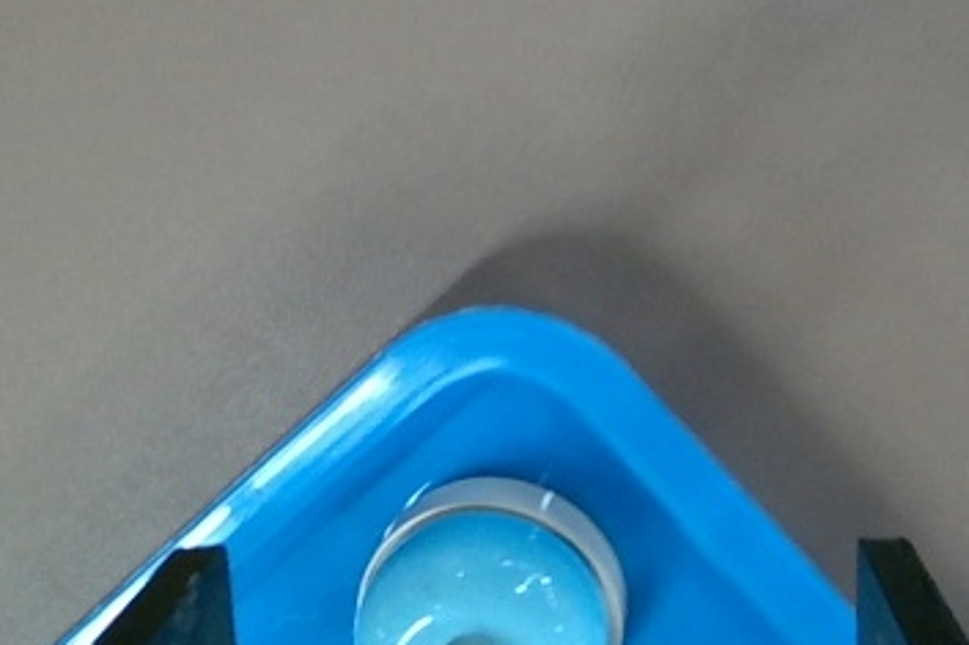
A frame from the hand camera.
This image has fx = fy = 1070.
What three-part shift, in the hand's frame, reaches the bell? Left 1.5 cm, down 4.3 cm, forward 6.2 cm
